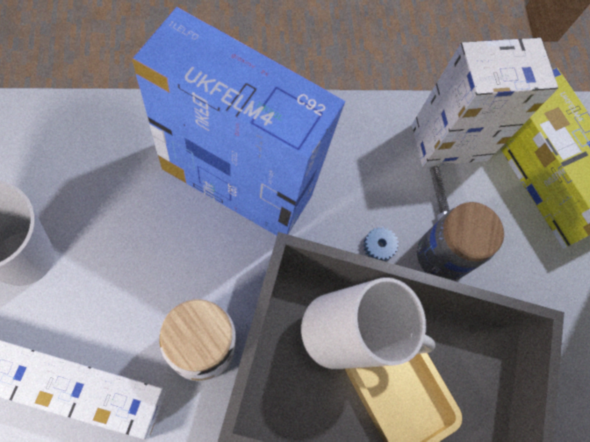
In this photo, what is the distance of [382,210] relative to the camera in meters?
0.66

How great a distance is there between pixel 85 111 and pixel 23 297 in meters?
0.22

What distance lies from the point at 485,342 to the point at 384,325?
14.1 centimetres

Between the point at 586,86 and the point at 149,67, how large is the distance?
186.7 centimetres

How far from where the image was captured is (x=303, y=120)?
451 millimetres

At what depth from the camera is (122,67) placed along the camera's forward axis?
1740 millimetres

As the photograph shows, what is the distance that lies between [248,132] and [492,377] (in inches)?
14.91

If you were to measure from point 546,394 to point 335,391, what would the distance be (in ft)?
0.67

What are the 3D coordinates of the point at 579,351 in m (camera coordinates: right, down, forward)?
(0.322, 0.147, 0.629)

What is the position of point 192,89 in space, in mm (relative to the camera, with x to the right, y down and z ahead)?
(-80, -103, 450)

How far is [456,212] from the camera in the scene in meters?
0.56

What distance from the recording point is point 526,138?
0.65 m

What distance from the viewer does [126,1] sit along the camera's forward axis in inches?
71.76

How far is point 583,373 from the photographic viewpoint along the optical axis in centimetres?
62.1

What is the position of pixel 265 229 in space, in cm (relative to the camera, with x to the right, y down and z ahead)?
(-3.3, 0.9, 63.8)

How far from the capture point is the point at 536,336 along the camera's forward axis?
1.918ft

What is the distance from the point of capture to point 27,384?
525 mm

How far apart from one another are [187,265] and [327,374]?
0.19 metres
